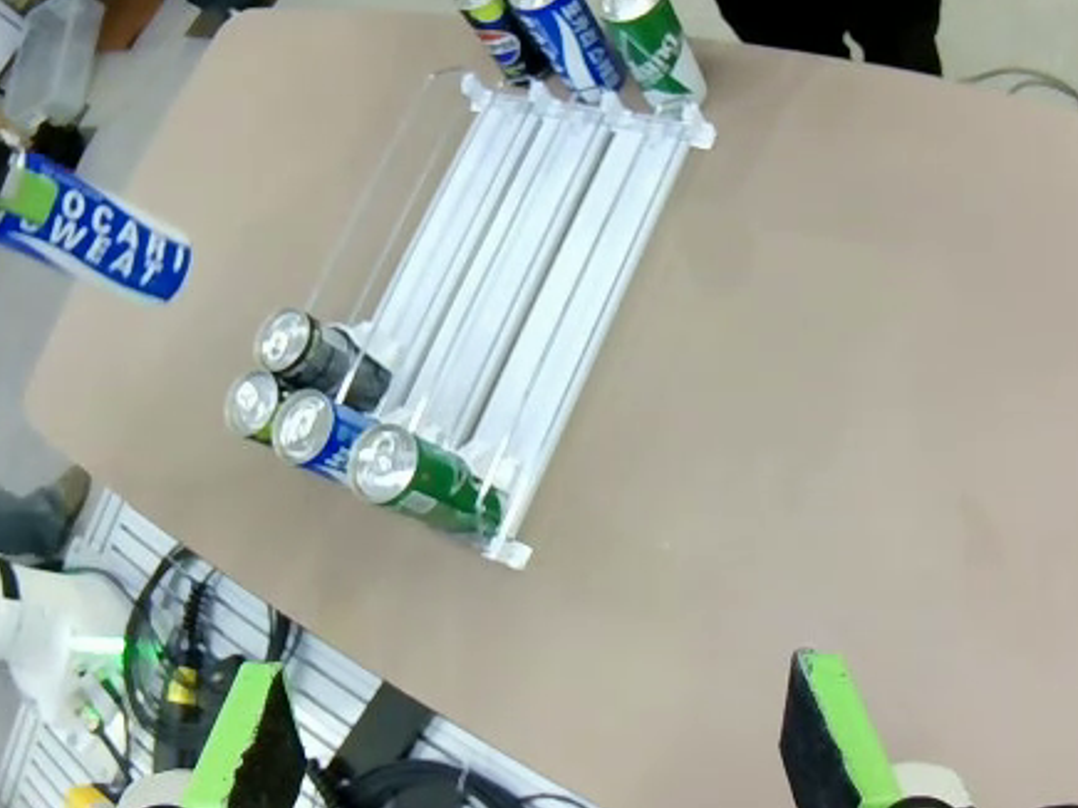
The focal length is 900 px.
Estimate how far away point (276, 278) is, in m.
0.85
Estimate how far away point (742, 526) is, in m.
0.60
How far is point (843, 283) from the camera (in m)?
0.62
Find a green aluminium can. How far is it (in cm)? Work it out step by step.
Location: (402, 472)
Endpoints: (415, 514), (440, 449)
Apparent size = √((440 - 415)² + (514 - 449)²) = 70 px
Real size ≈ 4.5 cm
Distance = focal length · real size / apparent size = 900 · 4.5 / 70 = 57.9 cm
